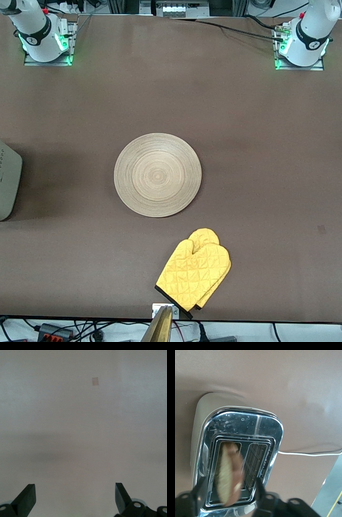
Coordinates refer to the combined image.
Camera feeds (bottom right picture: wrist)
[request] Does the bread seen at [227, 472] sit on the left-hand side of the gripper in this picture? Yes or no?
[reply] yes
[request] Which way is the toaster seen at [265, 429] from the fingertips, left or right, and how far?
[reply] 5.3 centimeters right
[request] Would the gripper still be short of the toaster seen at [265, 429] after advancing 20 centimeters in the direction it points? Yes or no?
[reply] no
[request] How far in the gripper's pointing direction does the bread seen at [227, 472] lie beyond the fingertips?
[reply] 6.8 centimeters
